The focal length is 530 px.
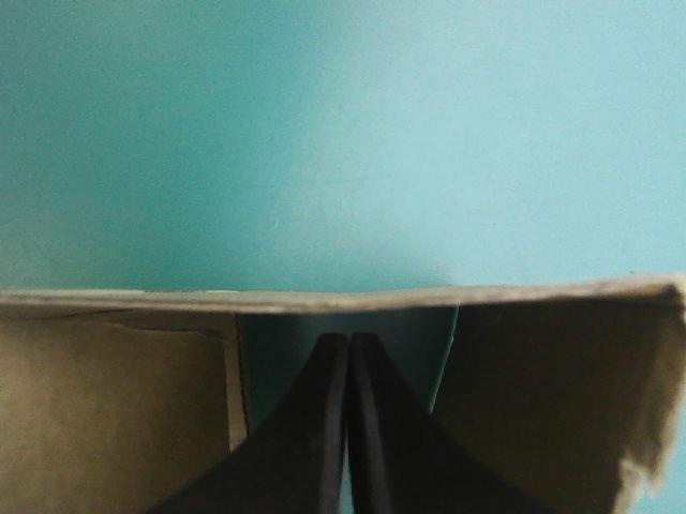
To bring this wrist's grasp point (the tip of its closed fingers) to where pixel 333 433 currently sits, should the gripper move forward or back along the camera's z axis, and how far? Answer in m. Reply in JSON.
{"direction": "back", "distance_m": 0.041}

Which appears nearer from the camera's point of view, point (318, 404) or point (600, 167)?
point (318, 404)

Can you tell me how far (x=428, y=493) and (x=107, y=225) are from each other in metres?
0.232

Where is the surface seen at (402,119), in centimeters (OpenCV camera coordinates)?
(3.0, -5.5, 26.0)

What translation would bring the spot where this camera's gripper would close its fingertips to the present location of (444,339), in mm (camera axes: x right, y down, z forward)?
(47, 19, 127)

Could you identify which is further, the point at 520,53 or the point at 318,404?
the point at 520,53

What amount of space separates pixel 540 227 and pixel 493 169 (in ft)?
0.117

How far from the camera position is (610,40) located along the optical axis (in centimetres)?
26.1

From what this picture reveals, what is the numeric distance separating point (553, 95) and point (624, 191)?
0.186ft

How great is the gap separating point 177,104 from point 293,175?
0.067 m

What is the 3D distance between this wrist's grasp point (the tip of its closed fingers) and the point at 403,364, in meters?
0.133

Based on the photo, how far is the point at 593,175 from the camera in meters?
0.256

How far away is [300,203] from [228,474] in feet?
0.638

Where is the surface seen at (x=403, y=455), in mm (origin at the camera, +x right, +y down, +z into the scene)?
(8, 31, 73)

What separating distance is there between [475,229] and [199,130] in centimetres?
14.3

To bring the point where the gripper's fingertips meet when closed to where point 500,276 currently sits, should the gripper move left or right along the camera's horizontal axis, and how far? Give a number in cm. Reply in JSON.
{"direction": "right", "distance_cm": 7.4}

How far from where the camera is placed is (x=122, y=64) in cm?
26.4

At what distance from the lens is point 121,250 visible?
0.841 ft

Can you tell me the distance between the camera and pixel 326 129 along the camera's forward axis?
260 millimetres

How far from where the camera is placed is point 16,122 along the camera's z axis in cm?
26.3

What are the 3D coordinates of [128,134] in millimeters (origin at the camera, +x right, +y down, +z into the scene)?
(-105, -48, 262)

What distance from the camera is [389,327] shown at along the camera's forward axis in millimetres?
250

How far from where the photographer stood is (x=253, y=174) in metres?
0.259

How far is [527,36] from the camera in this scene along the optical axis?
26.2 cm

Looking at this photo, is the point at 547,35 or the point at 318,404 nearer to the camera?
the point at 318,404
